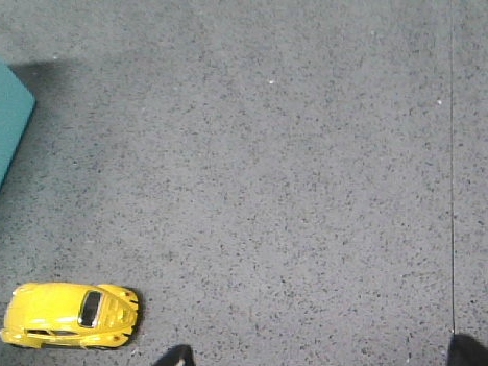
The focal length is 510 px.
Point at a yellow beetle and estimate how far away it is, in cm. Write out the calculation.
Pixel: (46, 313)
Edge pixels: (68, 284), (68, 345)
Size in the image = 345 - 284 = 61 px
Real size ≈ 4.5 cm
Distance from the camera = focal length × real size / size in the image = 510 × 4.5 / 61 = 37.6 cm
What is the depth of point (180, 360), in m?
0.102
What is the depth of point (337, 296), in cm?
35.7
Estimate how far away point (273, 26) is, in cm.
48.9
